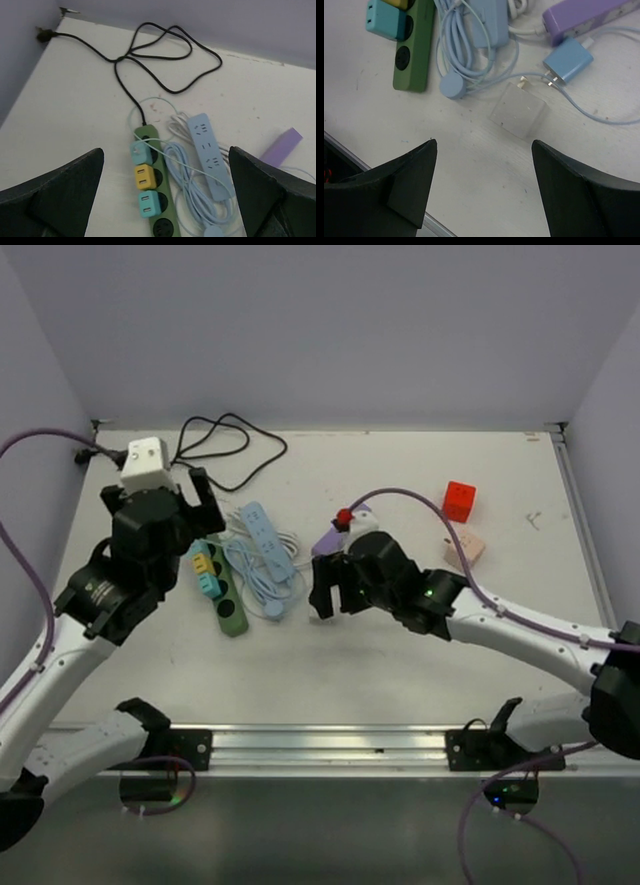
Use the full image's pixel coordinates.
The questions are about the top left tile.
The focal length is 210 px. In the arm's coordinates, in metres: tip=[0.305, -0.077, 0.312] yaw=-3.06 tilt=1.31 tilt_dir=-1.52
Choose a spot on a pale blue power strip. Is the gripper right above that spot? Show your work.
Pale blue power strip: at (208, 153)
Going straight down, the gripper lands at: (153, 193)
Offset right in the image ≈ 0.104 m
Offset up in the image ≈ 0.079 m
Image right, in the arm's axes = (cos(yaw), sin(yaw)) = (cos(-3.06), sin(-3.06)) = (-0.997, -0.082)
Image up, in the arm's axes = (-sin(yaw), cos(yaw)) = (0.082, -0.997)
Move = offset right × image right + offset up × image up = 0.104 × (-0.997, -0.082) + 0.079 × (0.082, -0.997) = (-0.097, -0.087) m
Goal = tip + move = (0.305, -0.077) + (-0.097, -0.087) = (0.208, -0.164) m
Distance to move = √((-0.097)² + (-0.087)²) = 0.130 m
Lined up (within 0.02 m)? 0.130 ≥ 0.02, so no
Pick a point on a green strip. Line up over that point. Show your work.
Green strip: at (147, 132)
Going straight down, the gripper lands at: (153, 193)
Offset right in the image ≈ -0.017 m
Offset up in the image ≈ 0.126 m
Image right, in the arm's axes = (cos(yaw), sin(yaw)) = (cos(-3.06), sin(-3.06)) = (-0.997, -0.082)
Image up, in the arm's axes = (-sin(yaw), cos(yaw)) = (0.082, -0.997)
Move = offset right × image right + offset up × image up = -0.017 × (-0.997, -0.082) + 0.126 × (0.082, -0.997) = (0.027, -0.124) m
Goal = tip + move = (0.305, -0.077) + (0.027, -0.124) = (0.332, -0.201) m
Distance to move = √(0.027² + (-0.124)²) = 0.127 m
Lined up already (within 0.02 m)? 0.127 ≥ 0.02, so no
